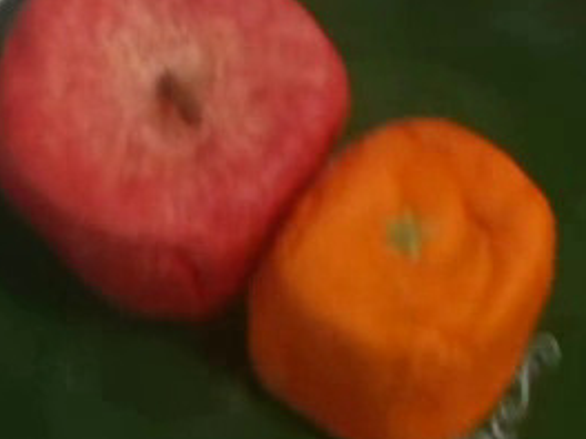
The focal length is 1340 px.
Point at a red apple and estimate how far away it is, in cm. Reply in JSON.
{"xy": [167, 98], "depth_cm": 26.0}
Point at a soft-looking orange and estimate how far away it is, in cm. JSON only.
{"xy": [398, 293], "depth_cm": 25.3}
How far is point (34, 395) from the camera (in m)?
0.291
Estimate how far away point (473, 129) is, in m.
0.316
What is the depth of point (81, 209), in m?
0.252
